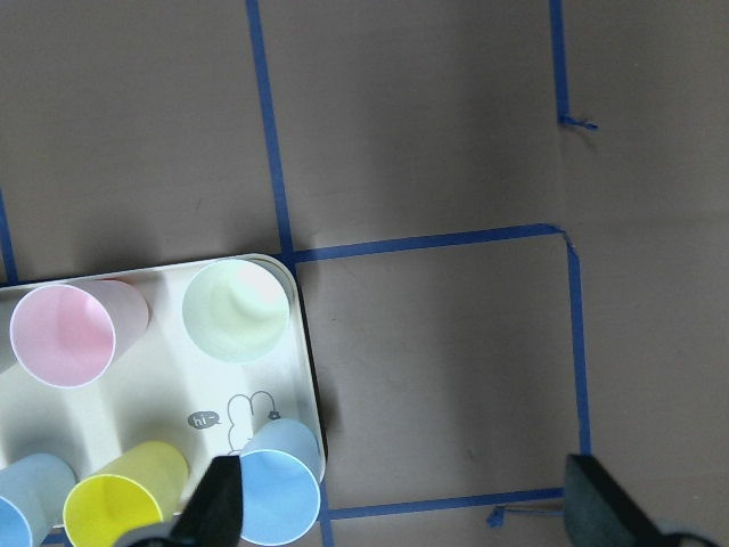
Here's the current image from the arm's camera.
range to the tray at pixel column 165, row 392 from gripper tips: 36.0cm.
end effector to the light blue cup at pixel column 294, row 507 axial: 25.0cm.
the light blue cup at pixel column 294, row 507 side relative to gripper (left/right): Left.
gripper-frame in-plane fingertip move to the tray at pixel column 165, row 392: Left 19.0cm; down 7.7cm.
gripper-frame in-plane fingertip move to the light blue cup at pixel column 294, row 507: Left 7.2cm; down 15.7cm.
